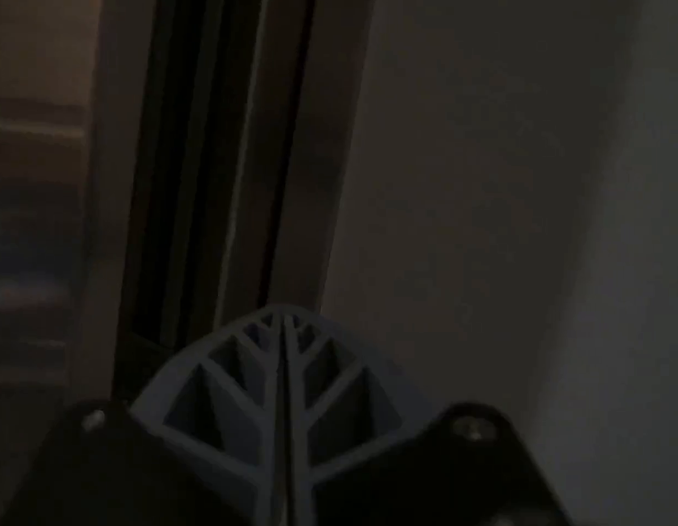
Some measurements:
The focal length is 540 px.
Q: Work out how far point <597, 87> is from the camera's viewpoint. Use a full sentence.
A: Along the camera's viewing axis, point <597, 87> is 7.8in out.
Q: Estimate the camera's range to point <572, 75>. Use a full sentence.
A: Point <572, 75> appears at a camera distance of 7.8in.
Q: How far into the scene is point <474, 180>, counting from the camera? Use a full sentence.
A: In camera coordinates, point <474, 180> has a depth of 8.5in.
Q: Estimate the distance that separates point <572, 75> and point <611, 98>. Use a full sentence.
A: From point <572, 75> to point <611, 98> it is 0.7in.
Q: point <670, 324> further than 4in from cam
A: yes
